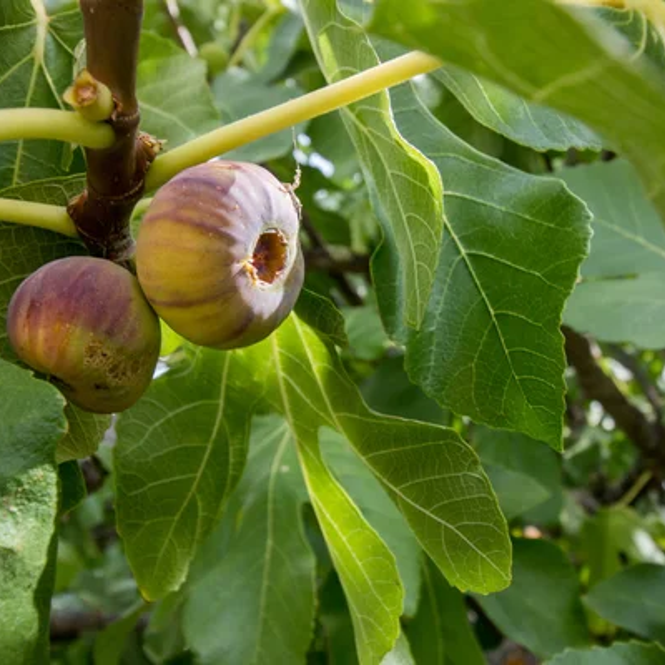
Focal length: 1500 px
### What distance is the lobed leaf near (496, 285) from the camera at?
I'd say 394mm.

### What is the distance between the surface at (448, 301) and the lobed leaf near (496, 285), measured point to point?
That's roughly 13mm.

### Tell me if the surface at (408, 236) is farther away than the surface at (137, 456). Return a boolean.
false

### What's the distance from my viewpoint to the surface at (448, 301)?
396mm from the camera.

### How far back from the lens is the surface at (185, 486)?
It's roughly 437mm from the lens.

